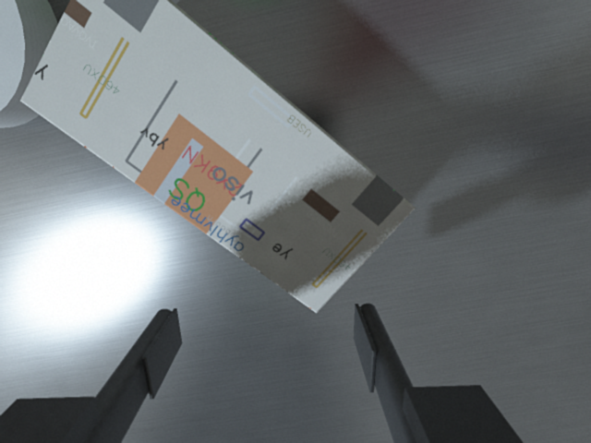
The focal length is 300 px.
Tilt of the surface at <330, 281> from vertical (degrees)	90
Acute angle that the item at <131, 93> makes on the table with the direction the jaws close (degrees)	40
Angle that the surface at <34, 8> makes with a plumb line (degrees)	0
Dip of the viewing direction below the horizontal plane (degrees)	74
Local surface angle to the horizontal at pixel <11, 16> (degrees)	0
